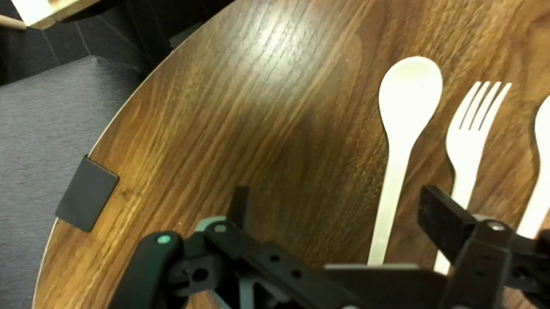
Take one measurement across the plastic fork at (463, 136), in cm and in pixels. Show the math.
Actual span ≈ 2.5 cm
Opposite edges: (448, 131), (484, 144)
Apparent span = √((484 - 448)² + (144 - 131)²) = 38 px
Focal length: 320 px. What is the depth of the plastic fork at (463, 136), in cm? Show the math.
Distance from the camera = focal length × actual span / apparent span = 320 × 2.5 / 38 = 21.1 cm
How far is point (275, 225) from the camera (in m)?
0.23
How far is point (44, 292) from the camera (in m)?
0.24
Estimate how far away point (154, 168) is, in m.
0.22
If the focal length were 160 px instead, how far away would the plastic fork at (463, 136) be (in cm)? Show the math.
Distance from the camera = focal length × actual span / apparent span = 160 × 2.5 / 38 = 10.5 cm
